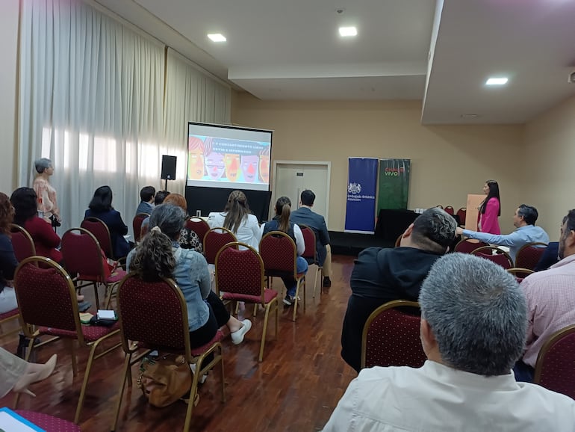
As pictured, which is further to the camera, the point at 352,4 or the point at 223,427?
the point at 352,4

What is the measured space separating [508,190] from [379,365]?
9.09m

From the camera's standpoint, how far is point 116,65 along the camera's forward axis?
6.35m

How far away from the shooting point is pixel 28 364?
60.1 inches

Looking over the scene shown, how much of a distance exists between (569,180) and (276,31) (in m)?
5.11

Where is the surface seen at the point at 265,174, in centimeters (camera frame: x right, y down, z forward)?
(-48, -91, 855)

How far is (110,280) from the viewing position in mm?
3369

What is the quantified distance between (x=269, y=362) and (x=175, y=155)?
237 inches

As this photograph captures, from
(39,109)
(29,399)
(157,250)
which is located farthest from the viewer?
(39,109)

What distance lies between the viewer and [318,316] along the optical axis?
4.05 meters

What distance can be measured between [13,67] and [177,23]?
94.9 inches

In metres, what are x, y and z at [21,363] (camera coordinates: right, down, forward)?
(-1.01, 0.56, 1.49)

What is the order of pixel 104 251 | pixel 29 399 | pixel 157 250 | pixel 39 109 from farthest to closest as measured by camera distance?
pixel 39 109 → pixel 104 251 → pixel 29 399 → pixel 157 250

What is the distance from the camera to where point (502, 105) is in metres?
7.05

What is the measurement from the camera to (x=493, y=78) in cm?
538

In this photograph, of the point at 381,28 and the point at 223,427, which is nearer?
the point at 223,427

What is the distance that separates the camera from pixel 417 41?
20.4 feet

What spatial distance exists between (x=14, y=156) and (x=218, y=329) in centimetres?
419

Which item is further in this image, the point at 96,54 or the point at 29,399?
the point at 96,54

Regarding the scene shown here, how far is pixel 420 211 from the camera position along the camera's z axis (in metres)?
8.99

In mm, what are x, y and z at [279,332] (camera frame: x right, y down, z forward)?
(-70, 1048, 3500)

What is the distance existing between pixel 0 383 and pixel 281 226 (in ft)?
8.97

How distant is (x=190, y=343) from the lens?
6.88 feet
